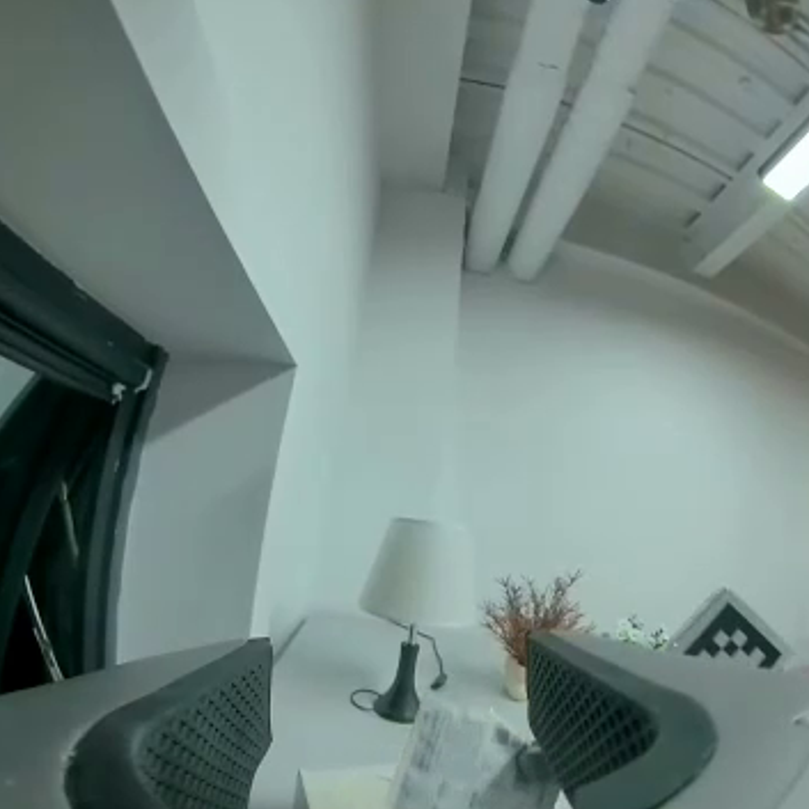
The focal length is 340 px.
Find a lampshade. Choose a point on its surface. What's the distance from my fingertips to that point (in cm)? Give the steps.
Where the fingertips would meet: at (408, 614), depth ≈ 11.0 cm
Lampshade: at (418, 583), depth ≈ 52.3 cm
Forward = object depth - fingertip depth = 52.3 - 11.0 = 41.3 cm
Right of the fingertips ≈ 4.4 cm
Down from the fingertips ≈ 14.8 cm
Distance = sqrt(forward^2 + right^2 + down^2) = sqrt(41.3^2 + 4.4^2 + 14.8^2) = 44.1 cm
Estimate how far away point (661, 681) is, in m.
0.060
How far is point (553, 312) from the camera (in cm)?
147.6
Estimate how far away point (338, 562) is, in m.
1.121
